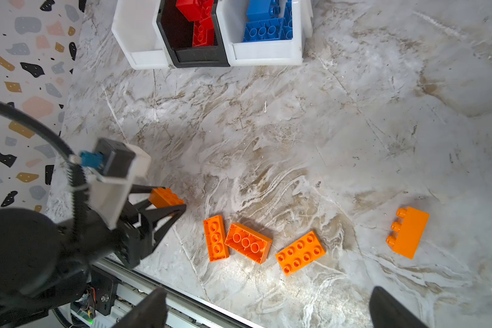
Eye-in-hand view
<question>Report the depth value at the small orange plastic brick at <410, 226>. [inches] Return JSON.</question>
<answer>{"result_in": 8.4}</answer>
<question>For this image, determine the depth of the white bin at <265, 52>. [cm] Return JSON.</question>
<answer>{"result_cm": 29.5}</answer>
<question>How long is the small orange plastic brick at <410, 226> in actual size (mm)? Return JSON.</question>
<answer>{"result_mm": 47}</answer>
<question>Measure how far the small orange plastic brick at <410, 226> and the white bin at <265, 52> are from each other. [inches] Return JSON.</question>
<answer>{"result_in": 10.9}</answer>
